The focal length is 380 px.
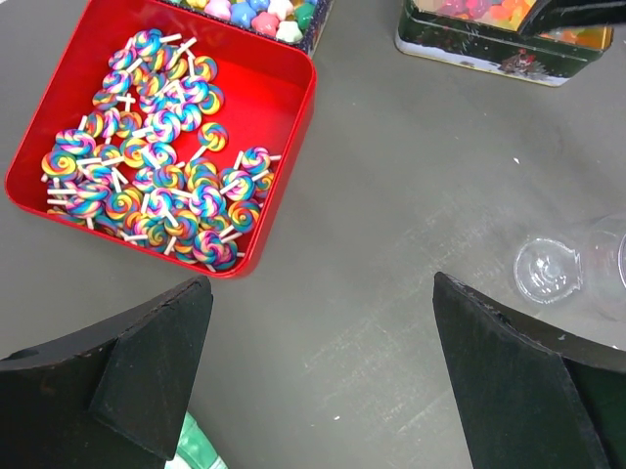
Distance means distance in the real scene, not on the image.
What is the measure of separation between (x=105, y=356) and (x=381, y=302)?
27.0 centimetres

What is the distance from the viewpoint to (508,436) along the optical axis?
0.09 m

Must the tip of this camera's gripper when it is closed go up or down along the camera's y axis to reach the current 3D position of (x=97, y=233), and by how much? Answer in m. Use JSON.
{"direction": "up", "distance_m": 0.021}

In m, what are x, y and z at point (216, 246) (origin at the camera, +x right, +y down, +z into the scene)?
(-0.082, 0.009, 0.309)

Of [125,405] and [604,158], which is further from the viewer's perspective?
[604,158]

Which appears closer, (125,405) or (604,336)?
(125,405)

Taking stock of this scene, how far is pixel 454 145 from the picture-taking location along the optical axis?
1.144 ft

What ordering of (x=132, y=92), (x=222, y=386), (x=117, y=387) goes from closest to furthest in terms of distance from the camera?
(x=117, y=387), (x=222, y=386), (x=132, y=92)

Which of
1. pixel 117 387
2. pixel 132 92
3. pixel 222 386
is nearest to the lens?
pixel 117 387

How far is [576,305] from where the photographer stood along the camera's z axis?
334mm

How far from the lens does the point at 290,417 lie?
31.2 centimetres

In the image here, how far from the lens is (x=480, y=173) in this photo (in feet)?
1.14

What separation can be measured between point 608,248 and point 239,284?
332 mm

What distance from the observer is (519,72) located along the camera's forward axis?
349 millimetres

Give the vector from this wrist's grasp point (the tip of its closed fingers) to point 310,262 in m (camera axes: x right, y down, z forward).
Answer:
(-0.007, 0.004, 0.181)

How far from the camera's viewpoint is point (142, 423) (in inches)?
3.69

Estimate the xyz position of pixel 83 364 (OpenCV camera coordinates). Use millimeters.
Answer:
(-44, 24, 71)

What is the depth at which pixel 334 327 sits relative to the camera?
0.32 metres

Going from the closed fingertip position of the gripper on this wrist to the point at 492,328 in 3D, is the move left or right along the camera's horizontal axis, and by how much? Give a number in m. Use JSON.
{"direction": "right", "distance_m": 0.043}

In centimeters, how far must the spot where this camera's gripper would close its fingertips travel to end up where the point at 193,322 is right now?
4.9

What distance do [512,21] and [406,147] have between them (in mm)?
155

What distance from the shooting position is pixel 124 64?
32.4cm

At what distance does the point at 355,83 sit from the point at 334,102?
2.7 centimetres

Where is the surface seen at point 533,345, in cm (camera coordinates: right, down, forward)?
(4.5, 2.3, 7.9)

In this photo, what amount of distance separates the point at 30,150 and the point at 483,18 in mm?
400

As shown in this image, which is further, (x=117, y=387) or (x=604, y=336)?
(x=604, y=336)

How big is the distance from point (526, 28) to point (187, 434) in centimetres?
40.1
